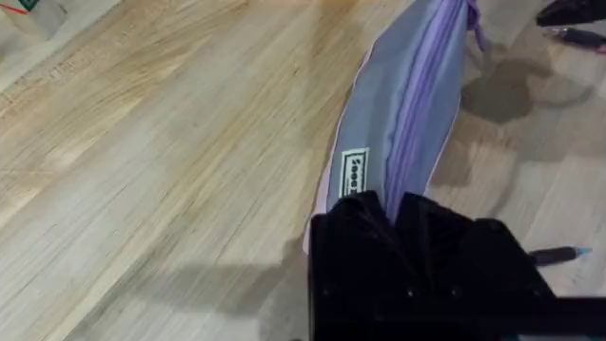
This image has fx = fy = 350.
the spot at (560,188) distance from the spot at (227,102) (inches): 12
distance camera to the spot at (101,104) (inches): 11
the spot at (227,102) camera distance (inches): 12
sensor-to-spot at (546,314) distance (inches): 4
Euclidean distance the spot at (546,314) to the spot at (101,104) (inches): 13
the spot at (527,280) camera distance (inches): 4
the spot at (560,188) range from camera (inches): 12
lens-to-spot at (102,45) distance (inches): 12
